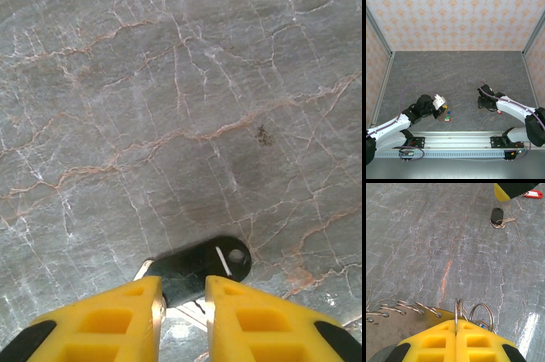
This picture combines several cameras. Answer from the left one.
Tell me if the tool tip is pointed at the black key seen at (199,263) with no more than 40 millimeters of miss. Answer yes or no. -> yes
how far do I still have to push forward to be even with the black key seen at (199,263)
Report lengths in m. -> The black key seen at (199,263) is 0.029 meters ahead.
